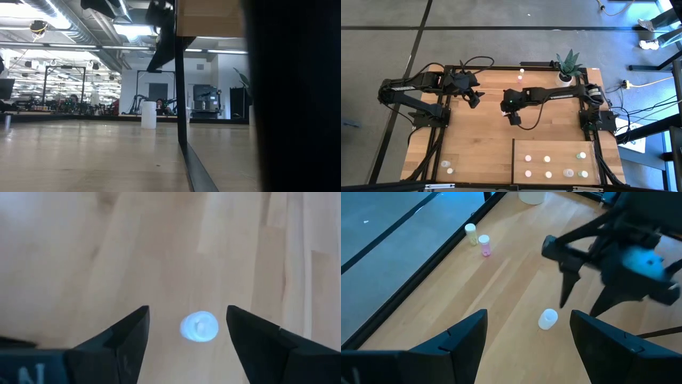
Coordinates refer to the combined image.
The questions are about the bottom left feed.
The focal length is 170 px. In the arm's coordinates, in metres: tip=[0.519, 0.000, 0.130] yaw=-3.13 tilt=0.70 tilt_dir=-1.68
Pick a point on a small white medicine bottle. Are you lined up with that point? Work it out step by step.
Small white medicine bottle: pixel (199, 327)
Spot straight below the gripper: (168, 331)
Error right in the picture ~ 0.026 m
Error up in the picture ~ -0.001 m
Picture right, in the arm's axes = (cos(yaw), sin(yaw)) = (cos(-3.13), sin(-3.13)) = (-1.000, -0.012)
Picture up, in the arm's axes = (-sin(yaw), cos(yaw)) = (0.012, -1.000)
Move = error right * picture right + error up * picture up = 0.026 * (-1.000, -0.012) + (-0.001) * (0.012, -1.000) = (-0.026, 0.001) m
Goal = tip + move = (0.519, 0.000) + (-0.026, 0.001) = (0.493, 0.001) m
Distance to move = sqrt((-0.026)**2 + 0.001**2) = 0.026 m
Lined up (within 0.02 m)? 0.026 >= 0.02, so no
